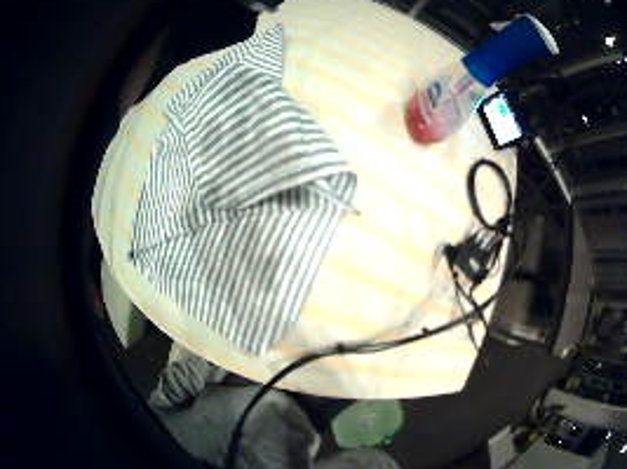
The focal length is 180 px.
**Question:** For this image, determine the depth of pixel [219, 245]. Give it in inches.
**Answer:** roughly 8.9 inches

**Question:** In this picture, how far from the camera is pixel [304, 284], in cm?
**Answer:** roughly 22.5 centimeters

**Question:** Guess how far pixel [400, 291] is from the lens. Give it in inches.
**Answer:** roughly 9.1 inches

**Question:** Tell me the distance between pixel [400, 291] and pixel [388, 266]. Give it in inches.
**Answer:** roughly 1.8 inches

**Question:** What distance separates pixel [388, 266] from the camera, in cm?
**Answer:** roughly 23.2 centimeters

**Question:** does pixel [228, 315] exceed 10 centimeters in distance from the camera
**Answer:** yep

